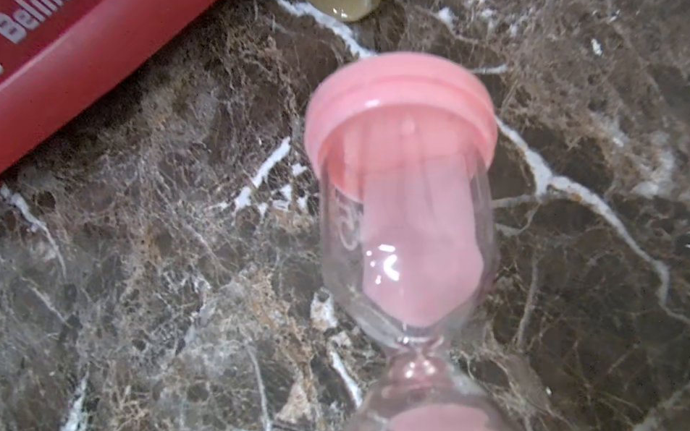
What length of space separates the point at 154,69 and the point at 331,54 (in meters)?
0.106

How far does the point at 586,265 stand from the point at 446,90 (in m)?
0.101

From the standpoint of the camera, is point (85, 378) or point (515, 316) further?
point (85, 378)

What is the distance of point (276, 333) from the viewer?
0.211 meters

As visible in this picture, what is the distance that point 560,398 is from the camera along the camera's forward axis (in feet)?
0.502

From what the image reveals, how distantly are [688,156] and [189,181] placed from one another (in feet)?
0.726

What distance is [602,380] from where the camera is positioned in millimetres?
148

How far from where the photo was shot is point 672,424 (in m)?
0.135

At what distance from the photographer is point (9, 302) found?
0.287 meters

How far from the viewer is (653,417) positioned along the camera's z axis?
13.8 cm

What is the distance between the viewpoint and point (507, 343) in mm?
167

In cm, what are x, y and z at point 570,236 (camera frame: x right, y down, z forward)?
(8.5, 0.7, 16.9)

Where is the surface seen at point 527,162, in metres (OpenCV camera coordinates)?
(0.073, -0.020, 0.185)

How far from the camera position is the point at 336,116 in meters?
0.104

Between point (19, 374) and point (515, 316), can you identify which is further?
point (19, 374)

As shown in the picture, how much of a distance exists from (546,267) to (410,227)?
9.4cm

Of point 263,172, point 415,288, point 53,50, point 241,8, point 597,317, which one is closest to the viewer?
point 415,288
